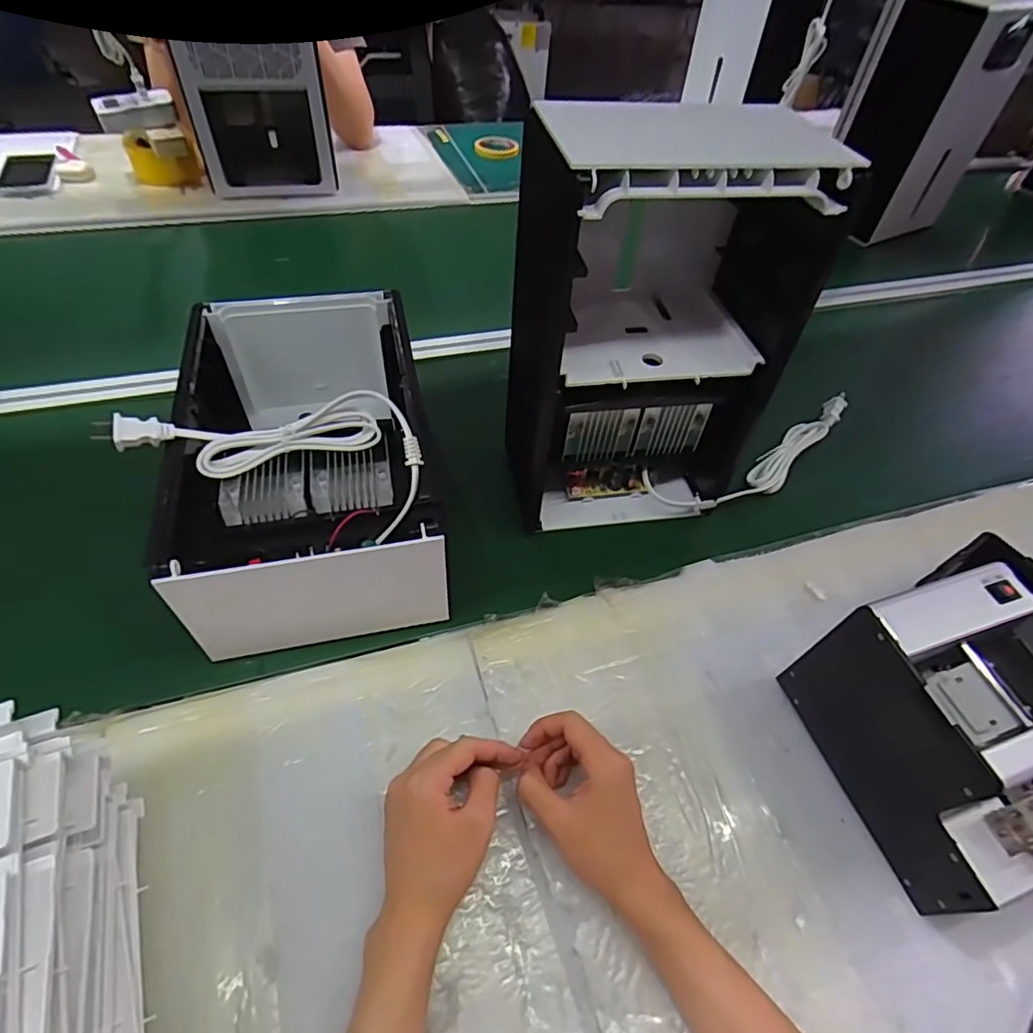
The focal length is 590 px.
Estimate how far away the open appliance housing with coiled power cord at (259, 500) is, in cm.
56.8
